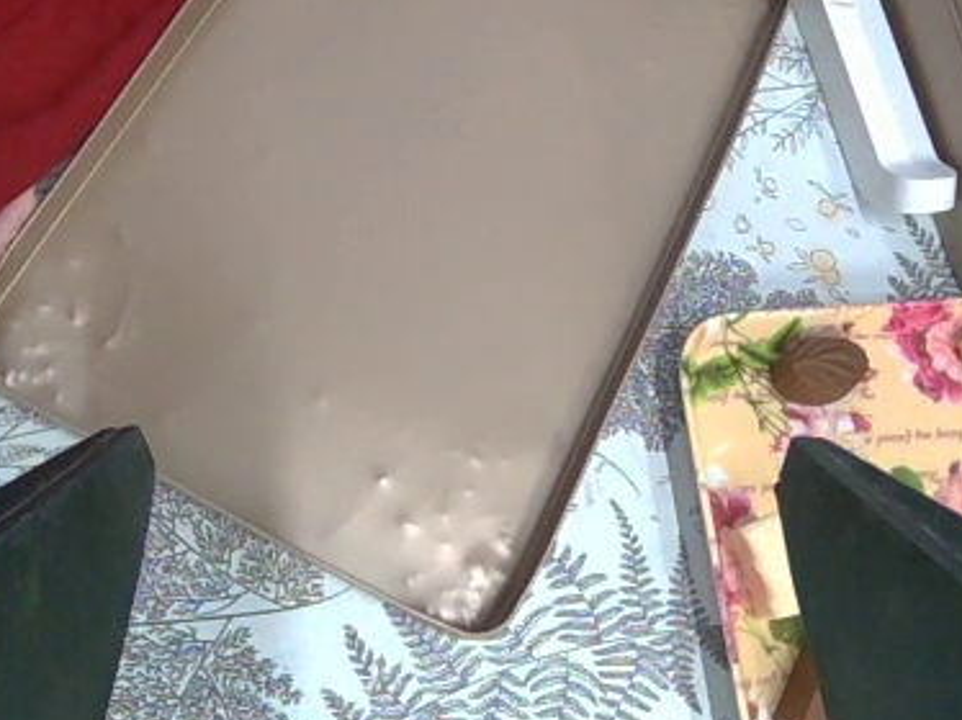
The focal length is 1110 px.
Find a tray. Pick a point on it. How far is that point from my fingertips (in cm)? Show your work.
Where the fingertips would meet: at (470, 455), depth ≈ 14.9 cm
Tray: at (402, 155), depth ≈ 41.8 cm
Ahead = object depth - fingertip depth = 41.8 - 14.9 = 26.9 cm
Right of the fingertips ≈ -3.0 cm
Down from the fingertips ≈ -7.9 cm
Total distance = √(ahead² + right² + down²) = √(26.9² + (-3.0)² + (-7.9)²) = 28.2 cm
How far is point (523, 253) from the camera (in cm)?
41.7
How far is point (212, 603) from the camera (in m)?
0.353
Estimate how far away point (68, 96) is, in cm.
37.8
